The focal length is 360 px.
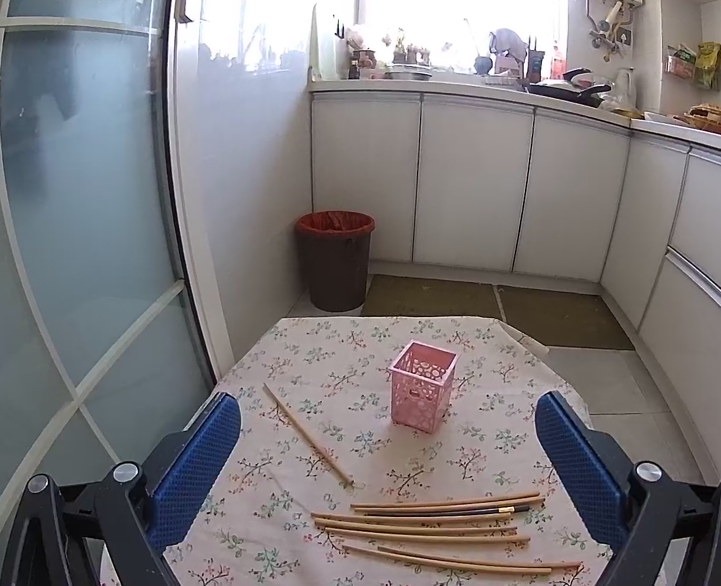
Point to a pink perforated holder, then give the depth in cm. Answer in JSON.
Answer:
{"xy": [423, 385], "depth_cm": 45.1}

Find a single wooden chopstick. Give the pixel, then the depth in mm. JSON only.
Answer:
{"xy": [307, 436], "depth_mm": 483}

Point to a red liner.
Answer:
(336,223)

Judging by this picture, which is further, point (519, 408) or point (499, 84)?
point (499, 84)

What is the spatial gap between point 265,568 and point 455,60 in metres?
1.996

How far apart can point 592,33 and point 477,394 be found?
6.103 ft

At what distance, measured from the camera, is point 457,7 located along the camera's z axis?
1403 millimetres

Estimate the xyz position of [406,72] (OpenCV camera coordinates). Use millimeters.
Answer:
(189, -1003, 1430)

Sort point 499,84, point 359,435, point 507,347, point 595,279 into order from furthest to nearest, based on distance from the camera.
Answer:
point 499,84 → point 595,279 → point 507,347 → point 359,435

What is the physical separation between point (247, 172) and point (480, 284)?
1.013 m

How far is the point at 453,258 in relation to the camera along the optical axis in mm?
1395

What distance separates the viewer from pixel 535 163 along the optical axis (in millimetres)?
1141

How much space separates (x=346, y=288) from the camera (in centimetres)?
124.5

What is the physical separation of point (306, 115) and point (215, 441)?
1300 mm

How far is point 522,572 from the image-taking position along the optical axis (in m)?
0.282

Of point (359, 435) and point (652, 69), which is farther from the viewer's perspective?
point (652, 69)

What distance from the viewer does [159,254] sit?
456 mm

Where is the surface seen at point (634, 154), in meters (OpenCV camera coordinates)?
(0.991, -0.515, 0.979)

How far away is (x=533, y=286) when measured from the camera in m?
1.399

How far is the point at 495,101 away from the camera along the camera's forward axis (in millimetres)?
1072
